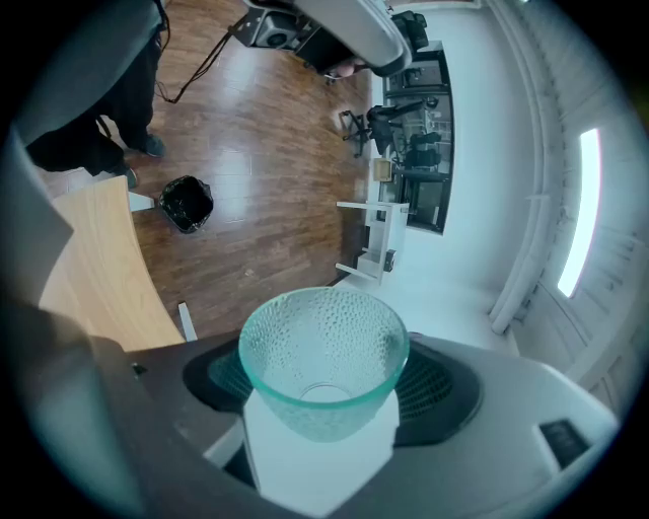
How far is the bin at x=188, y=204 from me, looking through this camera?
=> 66.4 centimeters
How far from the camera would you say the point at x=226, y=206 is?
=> 84.8 centimeters
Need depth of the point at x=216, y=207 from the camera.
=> 80.0 centimeters
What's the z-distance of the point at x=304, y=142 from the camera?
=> 115.8 centimeters
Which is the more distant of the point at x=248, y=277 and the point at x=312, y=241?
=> The point at x=312, y=241
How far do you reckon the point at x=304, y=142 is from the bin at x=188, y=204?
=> 103.8 centimeters
